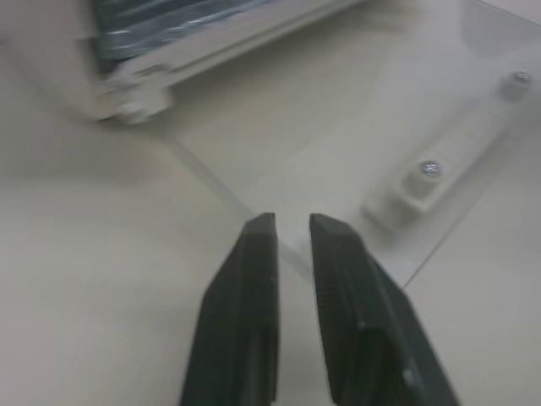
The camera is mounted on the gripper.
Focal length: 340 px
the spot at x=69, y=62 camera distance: 14 centimetres
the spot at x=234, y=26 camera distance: 16 centimetres
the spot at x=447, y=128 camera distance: 18 centimetres
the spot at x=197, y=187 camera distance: 16 centimetres
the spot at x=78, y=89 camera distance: 15 centimetres
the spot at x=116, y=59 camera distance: 13 centimetres
